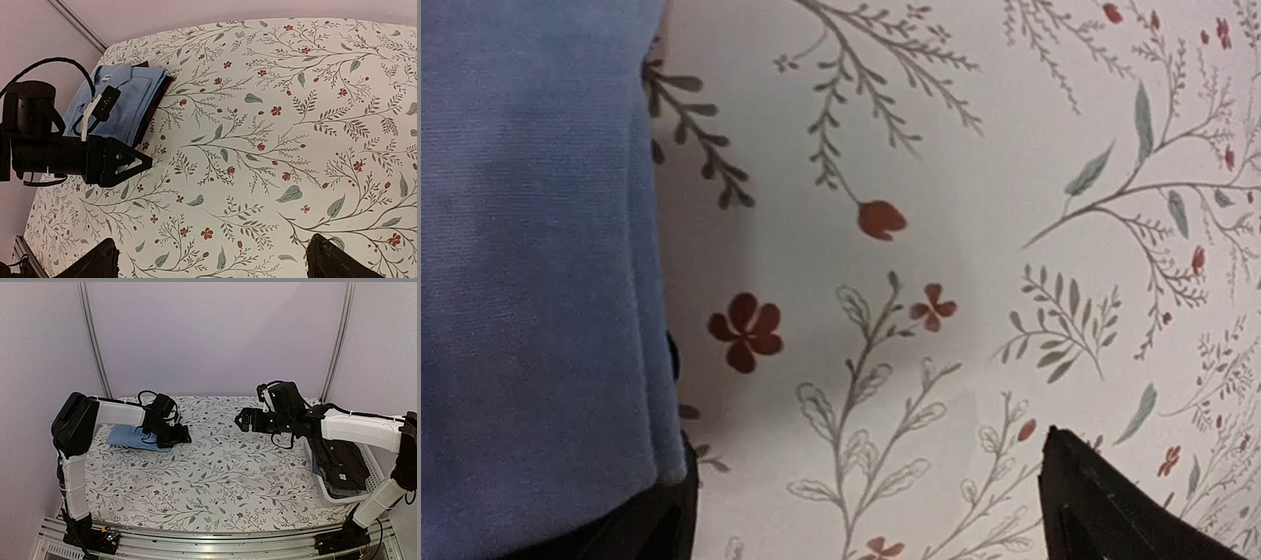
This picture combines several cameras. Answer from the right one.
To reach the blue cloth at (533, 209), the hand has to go left.
